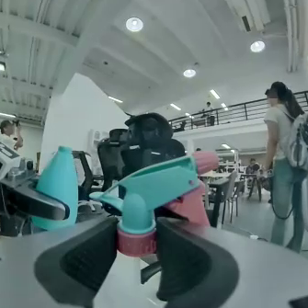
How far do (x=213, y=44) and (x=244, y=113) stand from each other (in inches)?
108.38

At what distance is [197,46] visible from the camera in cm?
406.2

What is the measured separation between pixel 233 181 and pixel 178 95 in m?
5.175

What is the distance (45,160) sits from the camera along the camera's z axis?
97.50 inches

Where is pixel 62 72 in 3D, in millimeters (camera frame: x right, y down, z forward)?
(-1650, -1492, 1979)

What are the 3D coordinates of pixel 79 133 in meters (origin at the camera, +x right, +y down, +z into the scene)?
(-1.923, -0.524, 3.259)

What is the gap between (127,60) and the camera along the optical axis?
4459 mm

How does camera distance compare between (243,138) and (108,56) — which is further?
(243,138)

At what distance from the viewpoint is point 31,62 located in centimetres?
170.4

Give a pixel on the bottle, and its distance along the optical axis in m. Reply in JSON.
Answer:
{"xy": [59, 184], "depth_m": 0.181}

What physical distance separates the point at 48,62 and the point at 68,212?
3065mm

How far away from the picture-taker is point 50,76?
2257 mm

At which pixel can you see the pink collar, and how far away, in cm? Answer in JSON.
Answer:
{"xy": [136, 240], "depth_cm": 9.8}

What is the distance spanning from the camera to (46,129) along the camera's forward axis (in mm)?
2510

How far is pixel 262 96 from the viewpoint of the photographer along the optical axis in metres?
4.324

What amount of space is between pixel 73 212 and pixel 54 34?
2.365 meters

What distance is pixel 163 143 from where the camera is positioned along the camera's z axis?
683 mm

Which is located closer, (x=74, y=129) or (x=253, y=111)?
(x=74, y=129)

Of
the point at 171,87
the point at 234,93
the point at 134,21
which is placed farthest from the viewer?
the point at 171,87
